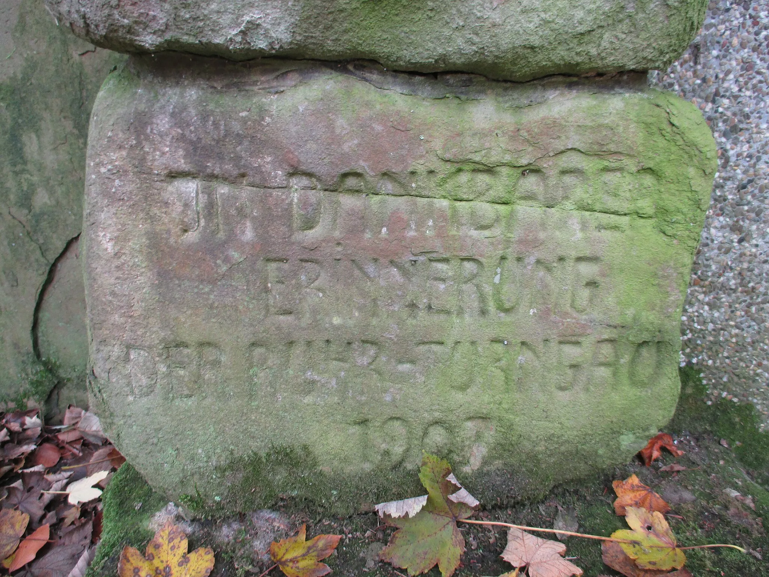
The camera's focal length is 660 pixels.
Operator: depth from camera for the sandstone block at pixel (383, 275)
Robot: Around 0.583 m.
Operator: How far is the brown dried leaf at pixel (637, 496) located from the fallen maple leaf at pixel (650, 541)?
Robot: Around 0.062 m.
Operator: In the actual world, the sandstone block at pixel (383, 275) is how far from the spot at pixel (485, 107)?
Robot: Around 0.167 m.
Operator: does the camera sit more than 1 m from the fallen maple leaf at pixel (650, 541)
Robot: No.
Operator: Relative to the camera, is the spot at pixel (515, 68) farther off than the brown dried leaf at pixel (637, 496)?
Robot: No.
